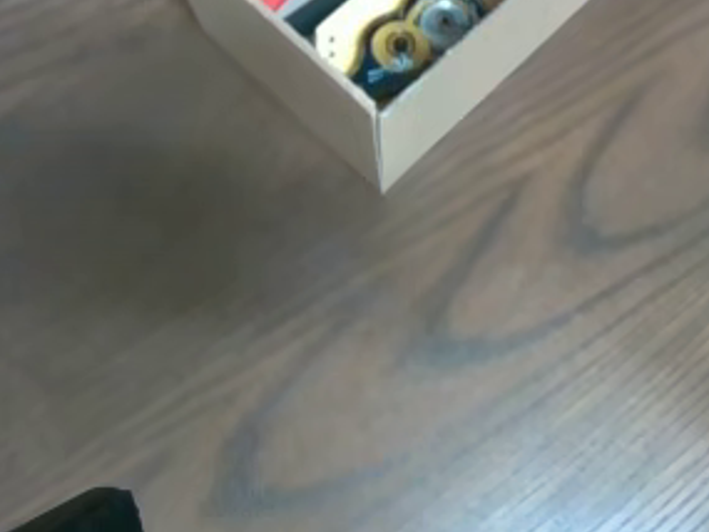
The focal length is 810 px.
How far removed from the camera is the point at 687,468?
37.4cm

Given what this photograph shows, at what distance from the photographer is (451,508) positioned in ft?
1.24

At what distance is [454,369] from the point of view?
0.39 metres

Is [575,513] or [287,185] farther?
[287,185]

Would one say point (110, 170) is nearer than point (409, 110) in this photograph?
No

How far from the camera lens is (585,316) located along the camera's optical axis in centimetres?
39.5

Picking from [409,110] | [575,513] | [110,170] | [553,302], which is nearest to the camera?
[409,110]

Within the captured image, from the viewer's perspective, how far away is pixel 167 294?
0.41 m

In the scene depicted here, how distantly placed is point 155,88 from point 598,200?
23.6 centimetres

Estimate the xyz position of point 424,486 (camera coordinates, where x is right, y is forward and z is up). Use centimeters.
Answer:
(3.4, 38.2, -10.3)

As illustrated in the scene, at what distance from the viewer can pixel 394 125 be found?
0.35m

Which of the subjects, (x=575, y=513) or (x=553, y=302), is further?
(x=553, y=302)

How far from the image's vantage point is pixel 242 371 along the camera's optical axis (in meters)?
0.40

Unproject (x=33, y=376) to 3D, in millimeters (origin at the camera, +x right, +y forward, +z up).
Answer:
(-145, 408, -51)

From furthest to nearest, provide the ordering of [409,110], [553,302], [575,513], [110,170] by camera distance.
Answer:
[110,170] → [553,302] → [575,513] → [409,110]

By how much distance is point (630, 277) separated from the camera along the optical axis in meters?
0.40

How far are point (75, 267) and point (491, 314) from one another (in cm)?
20.2

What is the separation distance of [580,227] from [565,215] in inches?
0.40

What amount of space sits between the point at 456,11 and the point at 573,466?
23.6 centimetres

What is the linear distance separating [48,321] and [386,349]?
0.522 ft

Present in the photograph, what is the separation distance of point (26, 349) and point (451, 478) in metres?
0.21

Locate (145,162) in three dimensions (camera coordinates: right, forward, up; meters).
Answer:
(-0.101, 0.430, 0.052)

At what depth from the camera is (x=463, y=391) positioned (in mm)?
391
